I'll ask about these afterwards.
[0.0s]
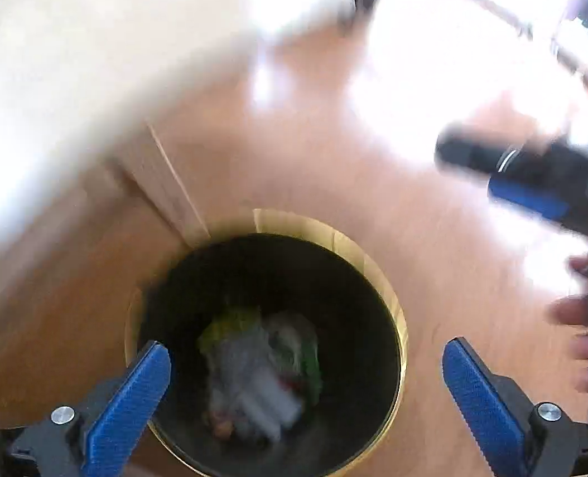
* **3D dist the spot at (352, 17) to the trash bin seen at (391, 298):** 131.8cm.
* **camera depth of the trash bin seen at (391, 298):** 33.7cm.
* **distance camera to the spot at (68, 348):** 48.8cm.
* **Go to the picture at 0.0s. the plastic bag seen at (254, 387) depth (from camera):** 42.4cm.
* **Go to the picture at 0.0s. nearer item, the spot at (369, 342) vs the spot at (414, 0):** The spot at (369, 342).
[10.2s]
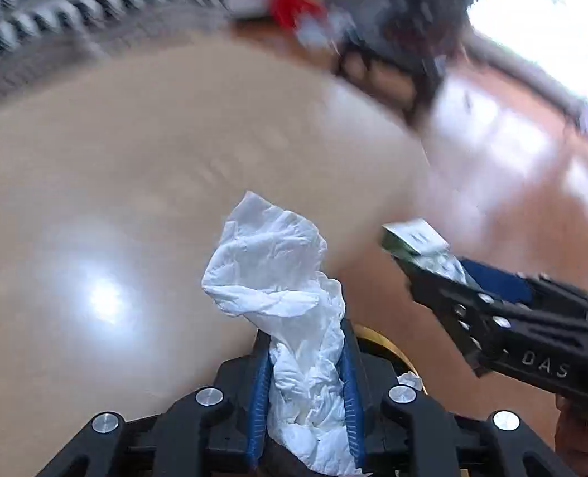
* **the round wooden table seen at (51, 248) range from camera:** 24.1cm.
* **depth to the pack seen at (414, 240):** 22.1cm.
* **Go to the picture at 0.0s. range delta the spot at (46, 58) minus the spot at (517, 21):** -192.0cm.
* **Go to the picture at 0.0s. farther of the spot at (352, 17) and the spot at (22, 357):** The spot at (352, 17).
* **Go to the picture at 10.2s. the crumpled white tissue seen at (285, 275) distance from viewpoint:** 11.6cm.
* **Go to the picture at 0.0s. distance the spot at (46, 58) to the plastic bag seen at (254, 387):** 42.4cm.
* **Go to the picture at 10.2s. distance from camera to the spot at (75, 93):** 40.2cm.
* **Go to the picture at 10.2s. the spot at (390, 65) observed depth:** 124.2cm.
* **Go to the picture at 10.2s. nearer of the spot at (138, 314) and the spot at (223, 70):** The spot at (138, 314).
